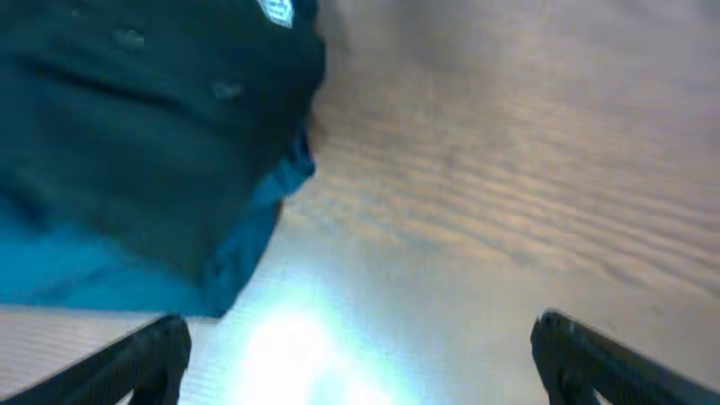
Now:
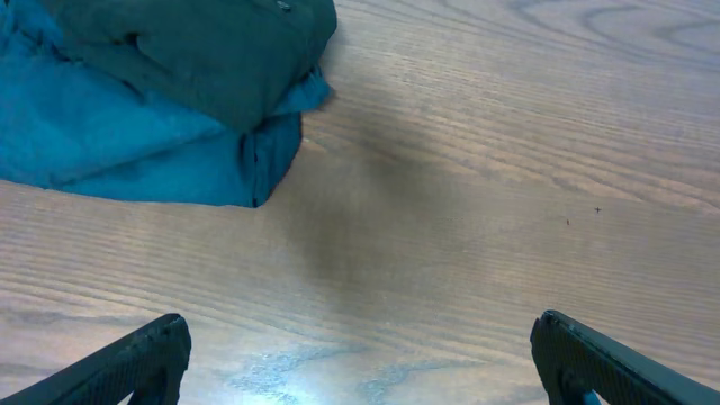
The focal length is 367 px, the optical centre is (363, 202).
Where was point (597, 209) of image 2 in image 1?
[654, 308]
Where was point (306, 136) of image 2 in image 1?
[288, 206]
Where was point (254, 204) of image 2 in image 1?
[218, 313]
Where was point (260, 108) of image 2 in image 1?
[206, 246]
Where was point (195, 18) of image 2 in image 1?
[79, 128]
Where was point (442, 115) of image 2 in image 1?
[473, 172]
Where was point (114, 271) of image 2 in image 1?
hidden
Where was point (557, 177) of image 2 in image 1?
[611, 264]
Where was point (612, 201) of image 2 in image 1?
[675, 298]
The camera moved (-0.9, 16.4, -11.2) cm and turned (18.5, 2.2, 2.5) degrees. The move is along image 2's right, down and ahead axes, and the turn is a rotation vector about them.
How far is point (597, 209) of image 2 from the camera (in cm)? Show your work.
In image 1: (654, 308)
Lens distortion: small
Corrected for the turn = (654, 308) rotated by (-18.5, -2.2, -2.5) degrees = (682, 434)
Parallax in y = 434 - 209 = 225 px
Pixels from centre = 434 - 202 = 232 px
Depth = (focal length * move down - pixels from centre * move ahead) / parallax = (367 * 16.4 - 232 * (-11.2)) / 225 = (6018.8 - (-2598.4)) / 225 = 8617.2 / 225 = 38.3 cm
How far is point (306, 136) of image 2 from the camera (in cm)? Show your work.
In image 1: (288, 206)
Lens distortion: small
Corrected for the turn = (288, 206) rotated by (-18.5, -2.2, -2.5) degrees = (271, 334)
Parallax in y = 334 - 136 = 198 px
Pixels from centre = 334 - 202 = 132 px
Depth = (focal length * move down - pixels from centre * move ahead) / parallax = (367 * 16.4 - 132 * (-11.2)) / 198 = (6018.8 - (-1478.4)) / 198 = 7497.2 / 198 = 37.9 cm
